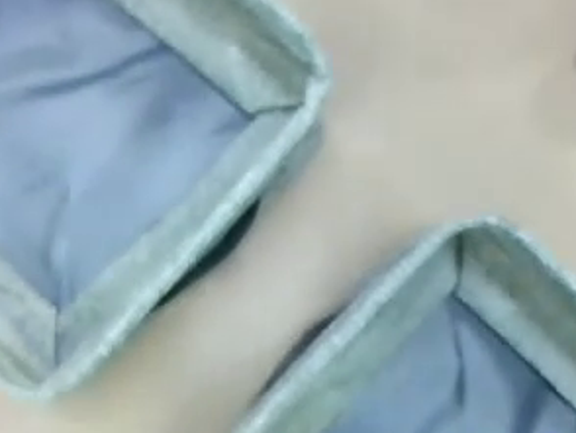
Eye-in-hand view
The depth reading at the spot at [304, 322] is 410 mm.
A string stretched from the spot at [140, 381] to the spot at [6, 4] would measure 249 mm.
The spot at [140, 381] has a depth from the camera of 397 mm.
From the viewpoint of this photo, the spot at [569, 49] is 453 mm away.
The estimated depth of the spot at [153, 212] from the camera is 405 mm.
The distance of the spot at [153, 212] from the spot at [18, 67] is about 127 mm.
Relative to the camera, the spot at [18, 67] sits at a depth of 414 mm.
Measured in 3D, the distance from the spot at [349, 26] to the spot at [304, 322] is 186 mm.
